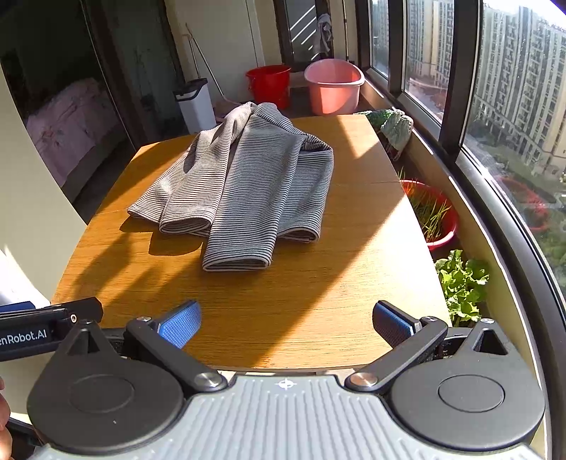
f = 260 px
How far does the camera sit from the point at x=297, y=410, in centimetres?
Roughly 4.8 centimetres from the viewpoint.
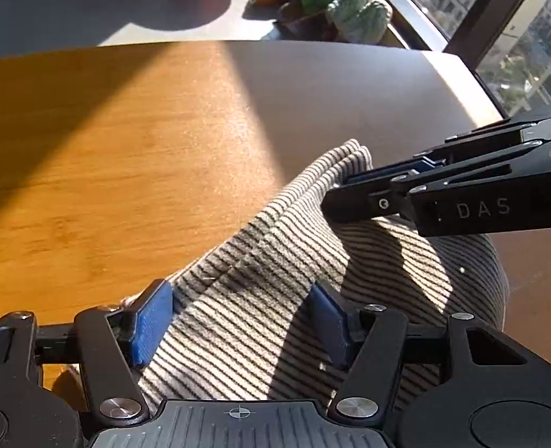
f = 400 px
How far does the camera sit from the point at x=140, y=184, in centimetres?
Roughly 22.2 centimetres from the viewpoint.
